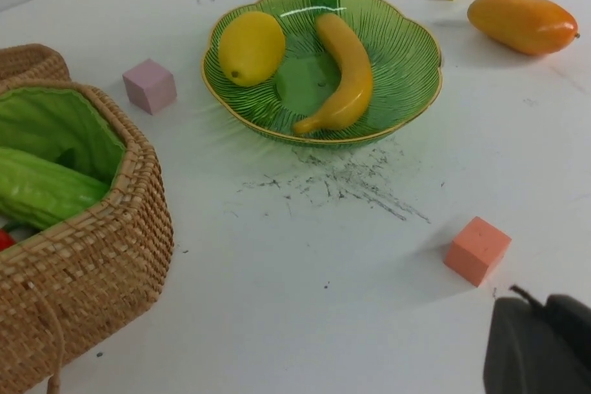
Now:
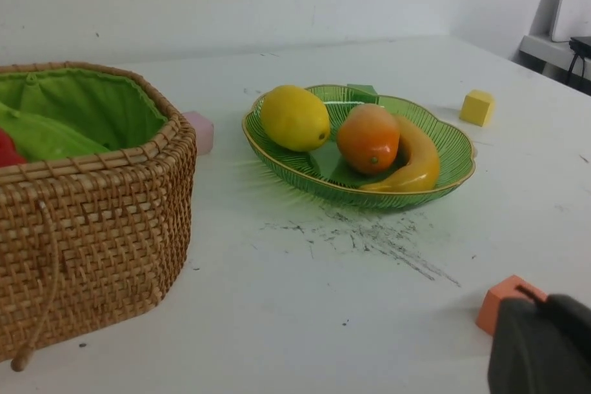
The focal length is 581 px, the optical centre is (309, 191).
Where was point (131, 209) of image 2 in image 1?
[111, 255]
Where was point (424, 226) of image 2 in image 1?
[395, 154]
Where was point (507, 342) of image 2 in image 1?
on the gripper
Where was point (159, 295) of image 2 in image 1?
[156, 294]
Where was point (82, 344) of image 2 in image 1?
[99, 354]
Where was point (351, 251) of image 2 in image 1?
[327, 201]
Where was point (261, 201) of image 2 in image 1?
[235, 156]
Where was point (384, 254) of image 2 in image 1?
[357, 198]
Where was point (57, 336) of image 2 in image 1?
[75, 354]
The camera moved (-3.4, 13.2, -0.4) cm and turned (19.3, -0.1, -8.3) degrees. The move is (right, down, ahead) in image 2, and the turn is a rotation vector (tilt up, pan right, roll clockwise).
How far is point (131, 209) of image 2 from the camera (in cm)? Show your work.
Match in image 1: (111, 255)
Lens distortion: small
Corrected for the turn = (111, 255) rotated by (-19.3, 0.1, 8.3) degrees = (71, 435)
Parallax in y = 435 − 209 = 226 px
Pixels from centre = 435 − 191 = 244 px
Depth = (focal length × move down − pixels from centre × move ahead) / parallax = (581 × 13.2 − 244 × (-0.4)) / 226 = (7669.2 − (-97.6)) / 226 = 7766.8 / 226 = 34.4 cm
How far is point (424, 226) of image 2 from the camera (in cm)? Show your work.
Match in image 1: (395, 154)
Lens distortion: small
Corrected for the turn = (395, 154) rotated by (-19.3, 0.1, 8.3) degrees = (389, 367)
Parallax in y = 367 − 226 = 141 px
Pixels from centre = 367 − 191 = 176 px
Depth = (focal length × move down − pixels from centre × move ahead) / parallax = (581 × 13.2 − 176 × (-0.4)) / 141 = (7669.2 − (-70.4)) / 141 = 7739.6 / 141 = 54.9 cm
